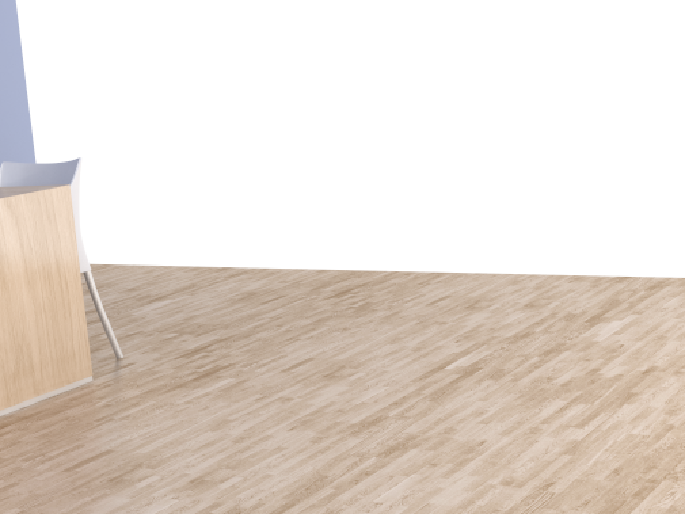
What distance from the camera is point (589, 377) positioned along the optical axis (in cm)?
386

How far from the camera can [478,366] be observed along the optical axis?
409 centimetres

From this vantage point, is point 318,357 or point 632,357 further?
point 318,357

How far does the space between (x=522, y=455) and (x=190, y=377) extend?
144cm

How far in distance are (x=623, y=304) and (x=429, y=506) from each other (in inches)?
85.8

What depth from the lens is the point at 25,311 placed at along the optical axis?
4013 mm

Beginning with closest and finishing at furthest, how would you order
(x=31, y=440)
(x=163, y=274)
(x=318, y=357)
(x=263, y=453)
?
(x=263, y=453), (x=31, y=440), (x=318, y=357), (x=163, y=274)

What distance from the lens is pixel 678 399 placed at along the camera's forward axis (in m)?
3.57

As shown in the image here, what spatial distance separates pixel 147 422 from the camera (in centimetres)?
373

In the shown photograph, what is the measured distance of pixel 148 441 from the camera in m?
3.54

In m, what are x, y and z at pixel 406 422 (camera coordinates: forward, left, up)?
(3.54, -0.18, -0.48)

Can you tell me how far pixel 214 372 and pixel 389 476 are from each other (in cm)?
132

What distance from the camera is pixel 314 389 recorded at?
396cm

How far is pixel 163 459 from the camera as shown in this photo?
3368 mm

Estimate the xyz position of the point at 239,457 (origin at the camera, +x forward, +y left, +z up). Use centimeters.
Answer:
(333, 29, -56)

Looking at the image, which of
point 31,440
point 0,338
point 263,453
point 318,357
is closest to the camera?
point 263,453

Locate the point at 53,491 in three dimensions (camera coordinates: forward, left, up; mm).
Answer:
(3164, 770, -628)

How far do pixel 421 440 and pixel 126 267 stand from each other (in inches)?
148

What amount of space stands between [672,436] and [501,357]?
3.23 ft

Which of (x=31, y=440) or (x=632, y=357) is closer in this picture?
(x=31, y=440)

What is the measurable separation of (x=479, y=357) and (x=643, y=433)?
973mm

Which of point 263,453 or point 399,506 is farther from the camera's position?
point 263,453

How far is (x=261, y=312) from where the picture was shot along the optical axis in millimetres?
5252
